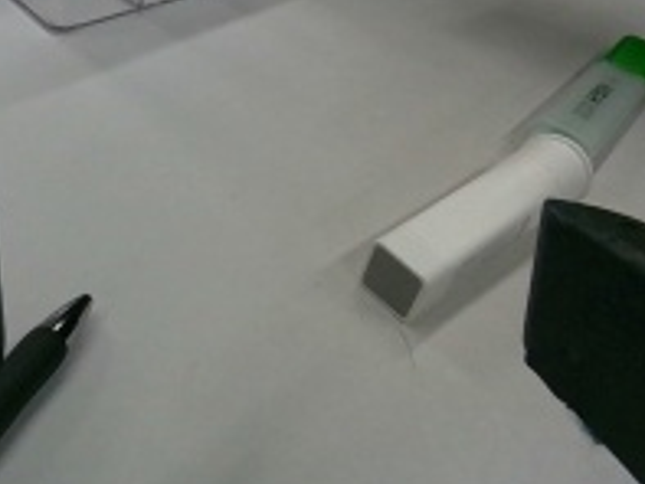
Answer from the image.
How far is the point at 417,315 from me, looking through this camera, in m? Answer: 0.22 m
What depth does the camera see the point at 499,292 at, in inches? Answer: 9 in
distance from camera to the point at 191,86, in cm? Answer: 27 cm
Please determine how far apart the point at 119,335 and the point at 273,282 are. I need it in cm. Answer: 5 cm
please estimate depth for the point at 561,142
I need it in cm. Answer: 25 cm
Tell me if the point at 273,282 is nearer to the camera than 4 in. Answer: no
